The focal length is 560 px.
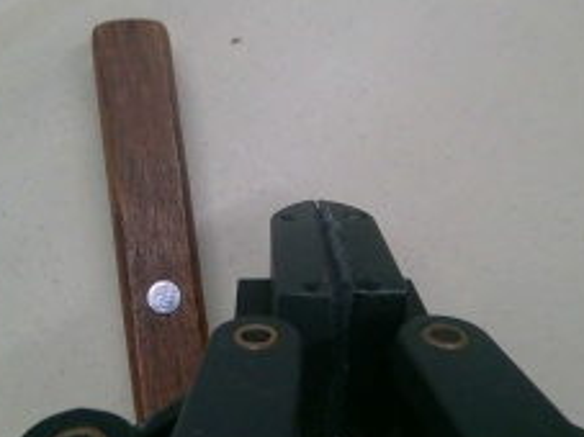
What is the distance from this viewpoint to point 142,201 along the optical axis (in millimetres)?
105

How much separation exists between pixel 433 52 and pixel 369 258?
0.079 m

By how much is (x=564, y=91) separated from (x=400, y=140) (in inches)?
1.92

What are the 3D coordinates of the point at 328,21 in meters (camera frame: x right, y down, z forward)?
(0.009, -0.049, 0.141)

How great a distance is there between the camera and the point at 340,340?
0.078 meters

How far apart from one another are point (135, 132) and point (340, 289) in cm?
5.5

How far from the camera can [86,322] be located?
0.104 metres

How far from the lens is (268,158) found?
0.124 metres

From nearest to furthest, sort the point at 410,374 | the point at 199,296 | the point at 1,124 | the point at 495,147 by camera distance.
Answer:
the point at 410,374, the point at 199,296, the point at 1,124, the point at 495,147

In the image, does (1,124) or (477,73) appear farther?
(477,73)

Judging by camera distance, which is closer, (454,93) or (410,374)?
(410,374)

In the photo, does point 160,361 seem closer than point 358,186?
Yes

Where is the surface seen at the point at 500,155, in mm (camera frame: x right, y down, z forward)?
(49, -15, 136)

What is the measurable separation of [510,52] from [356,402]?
4.24 inches

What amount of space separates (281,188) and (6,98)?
0.204 feet

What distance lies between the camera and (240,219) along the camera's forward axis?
0.387 feet

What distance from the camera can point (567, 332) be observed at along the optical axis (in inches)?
4.83

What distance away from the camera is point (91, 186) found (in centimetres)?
11.4

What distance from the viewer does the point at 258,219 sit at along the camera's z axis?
0.119 meters

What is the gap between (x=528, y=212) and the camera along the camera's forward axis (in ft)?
0.433

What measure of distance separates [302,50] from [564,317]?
0.085 metres

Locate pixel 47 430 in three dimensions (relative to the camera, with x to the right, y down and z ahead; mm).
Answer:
(-26, 22, 57)

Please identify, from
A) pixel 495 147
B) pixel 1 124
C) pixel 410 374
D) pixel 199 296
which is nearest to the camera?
pixel 410 374
